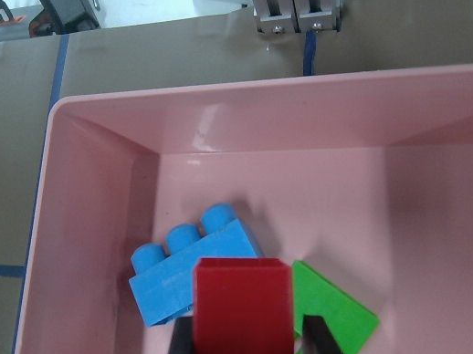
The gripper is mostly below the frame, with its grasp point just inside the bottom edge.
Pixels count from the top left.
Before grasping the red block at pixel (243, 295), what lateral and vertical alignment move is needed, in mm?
3 mm left; 24 mm up

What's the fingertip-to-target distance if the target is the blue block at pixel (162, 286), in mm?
155 mm

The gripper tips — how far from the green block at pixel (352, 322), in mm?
129 mm

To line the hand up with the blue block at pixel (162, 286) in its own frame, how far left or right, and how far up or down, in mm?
52 mm left; 29 mm down

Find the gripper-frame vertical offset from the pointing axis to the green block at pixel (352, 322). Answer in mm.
37 mm down

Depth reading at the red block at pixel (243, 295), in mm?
140 mm

